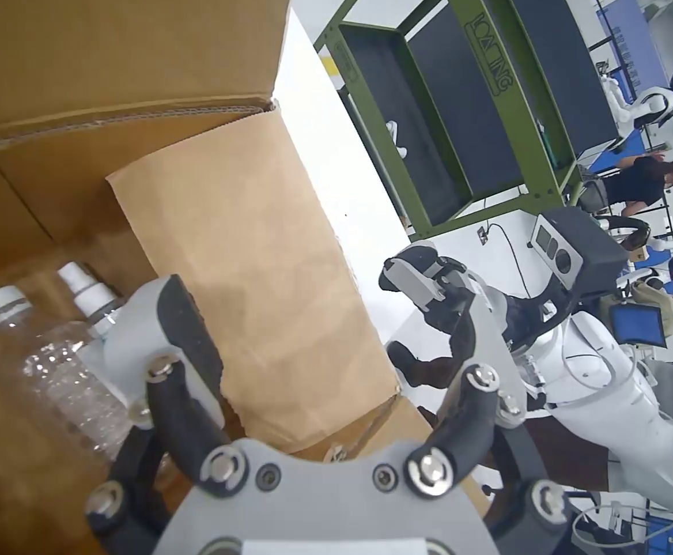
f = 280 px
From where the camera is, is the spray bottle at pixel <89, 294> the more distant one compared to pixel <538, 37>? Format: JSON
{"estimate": false}
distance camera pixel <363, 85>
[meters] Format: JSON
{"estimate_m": 0.761}
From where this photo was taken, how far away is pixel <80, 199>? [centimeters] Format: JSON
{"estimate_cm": 18.2}
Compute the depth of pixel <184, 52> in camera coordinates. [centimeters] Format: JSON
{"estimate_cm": 12.5}
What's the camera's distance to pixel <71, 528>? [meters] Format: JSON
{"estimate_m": 0.189}
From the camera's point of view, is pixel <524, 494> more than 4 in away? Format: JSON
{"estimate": false}
